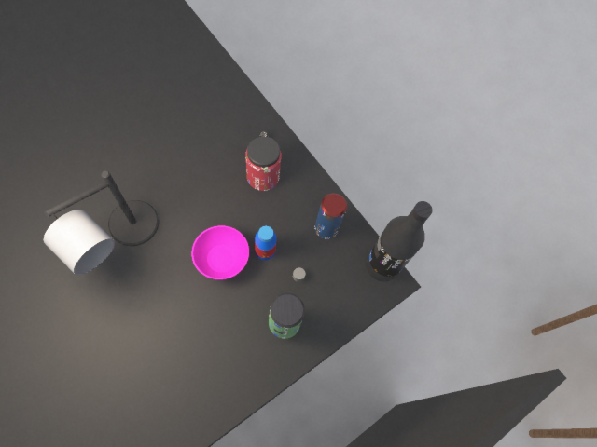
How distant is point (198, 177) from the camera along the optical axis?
117.1 centimetres

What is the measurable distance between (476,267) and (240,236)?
4.396 ft

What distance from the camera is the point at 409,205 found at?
2.184 m

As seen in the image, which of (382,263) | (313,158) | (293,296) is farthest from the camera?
(313,158)

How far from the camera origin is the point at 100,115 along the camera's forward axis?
1217 millimetres

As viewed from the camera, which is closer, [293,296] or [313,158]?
[293,296]

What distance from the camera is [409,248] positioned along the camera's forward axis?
0.926 meters

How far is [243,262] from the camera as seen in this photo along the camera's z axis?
1072 millimetres

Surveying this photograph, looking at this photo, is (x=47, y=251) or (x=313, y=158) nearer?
(x=47, y=251)

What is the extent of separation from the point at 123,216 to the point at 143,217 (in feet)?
0.138

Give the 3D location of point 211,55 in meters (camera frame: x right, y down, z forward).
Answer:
(-0.226, -0.436, 1.310)

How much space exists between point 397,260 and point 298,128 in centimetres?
142.5

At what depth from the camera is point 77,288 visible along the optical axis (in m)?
1.052

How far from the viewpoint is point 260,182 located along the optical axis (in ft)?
3.690

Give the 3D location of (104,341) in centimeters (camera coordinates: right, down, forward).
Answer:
(-38.8, 23.7, 101.4)

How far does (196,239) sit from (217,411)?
1.132ft

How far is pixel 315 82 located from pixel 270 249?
1541mm

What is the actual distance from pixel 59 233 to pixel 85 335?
0.828 feet

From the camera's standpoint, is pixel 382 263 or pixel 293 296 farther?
pixel 382 263

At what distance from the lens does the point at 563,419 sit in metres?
1.885

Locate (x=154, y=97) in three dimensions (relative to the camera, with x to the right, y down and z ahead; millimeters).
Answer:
(-355, -312, 1248)

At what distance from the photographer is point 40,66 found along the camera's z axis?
1258mm

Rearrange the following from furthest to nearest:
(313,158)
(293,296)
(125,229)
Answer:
(313,158) → (125,229) → (293,296)
